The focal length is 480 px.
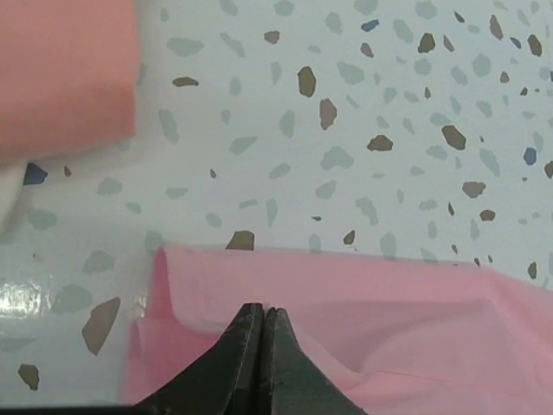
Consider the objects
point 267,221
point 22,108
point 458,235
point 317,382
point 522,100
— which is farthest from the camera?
point 522,100

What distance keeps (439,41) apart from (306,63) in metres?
0.113

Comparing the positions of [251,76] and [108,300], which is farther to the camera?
[251,76]

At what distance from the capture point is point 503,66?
1.203ft

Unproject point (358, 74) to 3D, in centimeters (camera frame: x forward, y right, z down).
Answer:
(31.5, 5.3, -8.6)

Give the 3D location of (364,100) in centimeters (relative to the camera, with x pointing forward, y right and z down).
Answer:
(31.2, 5.7, -6.9)

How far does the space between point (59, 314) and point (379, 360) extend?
0.167 metres

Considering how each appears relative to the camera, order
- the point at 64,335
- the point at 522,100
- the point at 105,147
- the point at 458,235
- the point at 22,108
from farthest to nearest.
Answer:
the point at 522,100 → the point at 458,235 → the point at 105,147 → the point at 64,335 → the point at 22,108

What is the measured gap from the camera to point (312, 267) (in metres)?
0.269

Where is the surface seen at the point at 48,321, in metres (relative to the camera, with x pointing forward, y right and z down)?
(0.218, -0.104, 0.052)

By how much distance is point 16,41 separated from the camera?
192mm

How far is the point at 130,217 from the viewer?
243mm

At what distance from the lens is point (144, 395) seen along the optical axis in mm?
223

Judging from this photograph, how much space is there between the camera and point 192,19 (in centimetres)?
28.3

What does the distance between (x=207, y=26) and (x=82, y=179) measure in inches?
4.57

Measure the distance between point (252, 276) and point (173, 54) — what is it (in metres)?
0.131

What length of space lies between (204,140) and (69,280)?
0.330ft

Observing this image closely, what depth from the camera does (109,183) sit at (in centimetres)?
24.4

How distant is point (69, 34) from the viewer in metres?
0.199

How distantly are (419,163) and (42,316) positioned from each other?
237 mm

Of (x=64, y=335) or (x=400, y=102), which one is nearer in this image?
(x=64, y=335)

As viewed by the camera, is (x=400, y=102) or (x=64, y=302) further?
(x=400, y=102)

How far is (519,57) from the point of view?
37.6 centimetres
